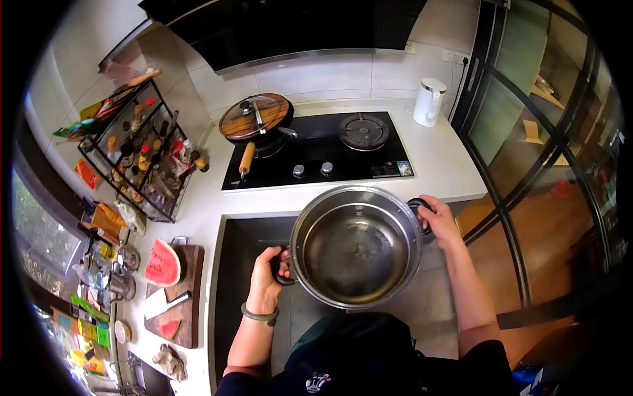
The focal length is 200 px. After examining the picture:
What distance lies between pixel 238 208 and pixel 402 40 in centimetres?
101.5

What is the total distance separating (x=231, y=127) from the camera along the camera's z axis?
732mm

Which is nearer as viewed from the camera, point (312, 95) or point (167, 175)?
point (167, 175)

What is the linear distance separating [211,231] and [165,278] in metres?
0.26

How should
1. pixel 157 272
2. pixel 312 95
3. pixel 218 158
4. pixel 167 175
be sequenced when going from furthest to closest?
pixel 312 95
pixel 218 158
pixel 167 175
pixel 157 272

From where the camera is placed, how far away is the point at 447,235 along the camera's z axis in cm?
31.8

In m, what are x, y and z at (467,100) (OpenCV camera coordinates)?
(0.858, -0.534, 0.887)

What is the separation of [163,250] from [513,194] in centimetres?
154.1

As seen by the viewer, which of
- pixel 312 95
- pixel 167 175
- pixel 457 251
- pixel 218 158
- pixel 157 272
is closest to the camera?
pixel 457 251

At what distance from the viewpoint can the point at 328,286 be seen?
0.46 meters

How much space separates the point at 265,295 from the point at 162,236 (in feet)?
2.29

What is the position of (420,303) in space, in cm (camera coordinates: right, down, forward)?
(65.5, 75.3, 109.4)

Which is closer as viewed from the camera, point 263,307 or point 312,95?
point 263,307

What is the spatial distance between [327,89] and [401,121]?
1.392 feet

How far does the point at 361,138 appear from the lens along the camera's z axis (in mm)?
832

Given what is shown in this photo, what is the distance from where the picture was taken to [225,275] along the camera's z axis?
95.6 centimetres

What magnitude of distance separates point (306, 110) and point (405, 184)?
67.8 centimetres

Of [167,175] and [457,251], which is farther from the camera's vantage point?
[167,175]

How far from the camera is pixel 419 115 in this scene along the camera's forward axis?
898 mm

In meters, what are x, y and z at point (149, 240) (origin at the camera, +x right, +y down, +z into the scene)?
(-0.779, 0.225, 0.640)

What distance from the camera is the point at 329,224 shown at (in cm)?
51.7

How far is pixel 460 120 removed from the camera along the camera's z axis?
1.02 m

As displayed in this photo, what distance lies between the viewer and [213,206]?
74.3 cm
